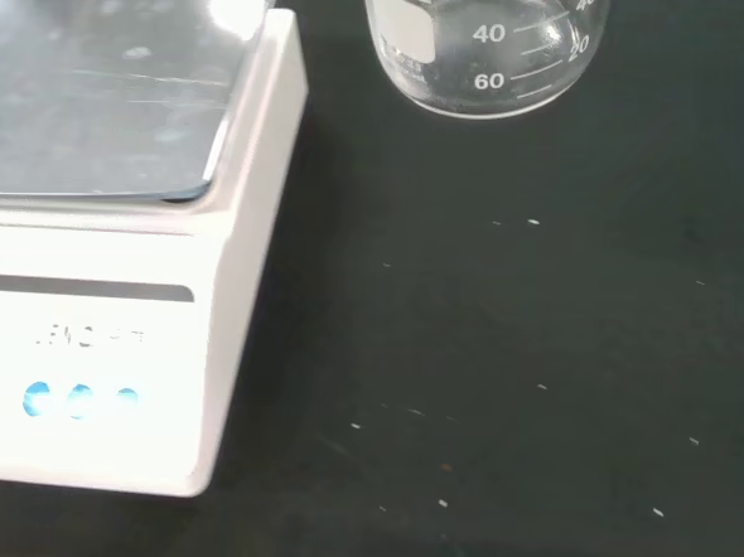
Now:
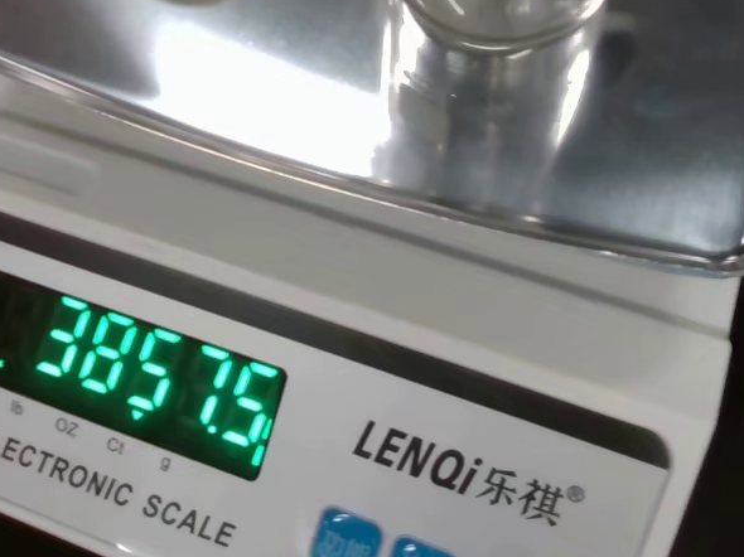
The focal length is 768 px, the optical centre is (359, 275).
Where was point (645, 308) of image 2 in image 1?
[181, 231]
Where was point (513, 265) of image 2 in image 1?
[112, 227]
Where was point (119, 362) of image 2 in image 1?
out of view
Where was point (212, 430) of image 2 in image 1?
out of view
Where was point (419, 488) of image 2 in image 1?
[72, 352]
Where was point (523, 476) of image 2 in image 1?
[126, 327]
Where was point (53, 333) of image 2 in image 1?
out of view
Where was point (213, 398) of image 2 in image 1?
out of view
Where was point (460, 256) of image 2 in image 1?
[83, 229]
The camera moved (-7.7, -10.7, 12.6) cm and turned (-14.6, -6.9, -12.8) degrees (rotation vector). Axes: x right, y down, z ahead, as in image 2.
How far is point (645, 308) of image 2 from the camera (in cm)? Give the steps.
In image 1: (181, 231)
Lens distortion: small
Corrected for the turn = (181, 231) rotated by (14.6, 6.9, 12.8) degrees = (306, 1)
Disparity in x = 306 - 645 = -339 px
Pixels from centre = 306 - 359 = -53 px
Depth = (focal length * move right - pixels from centre * move ahead) / disparity = (768 * (-7.7) - (-53) * 12.6) / (-339) = (-5913.6 - (-667.8)) / (-339) = -5245.8 / (-339) = 15.5 cm
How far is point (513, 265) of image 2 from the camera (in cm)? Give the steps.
In image 1: (112, 227)
Lens distortion: small
Corrected for the turn = (112, 227) rotated by (14.6, 6.9, 12.8) degrees = (239, -17)
Disparity in y = -17 - 265 = -282 px
Pixels from centre = -17 - 275 = -292 px
Depth = (focal length * move down - pixels from centre * move ahead) / disparity = (768 * (-10.7) - (-292) * 12.6) / (-282) = (-8217.6 - (-3679.2)) / (-282) = -4538.4 / (-282) = 16.1 cm
